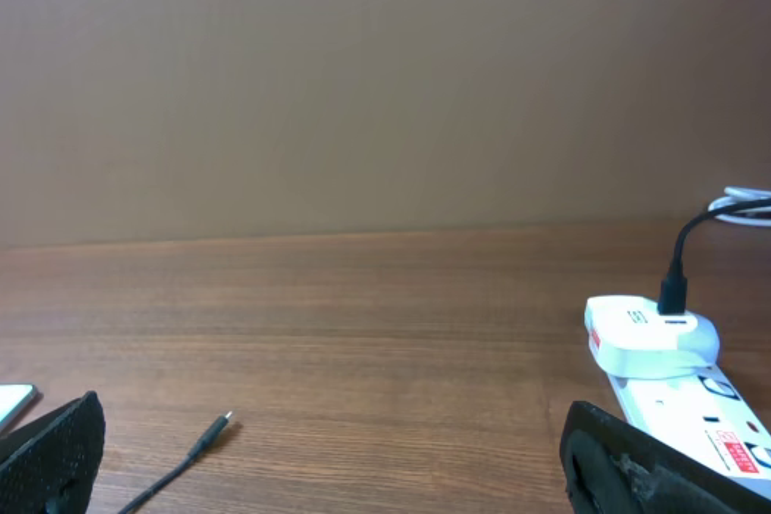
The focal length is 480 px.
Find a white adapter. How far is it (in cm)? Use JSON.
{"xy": [646, 344], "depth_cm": 29.5}
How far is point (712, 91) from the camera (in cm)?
49.8
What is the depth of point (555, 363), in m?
0.364
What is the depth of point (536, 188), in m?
0.575
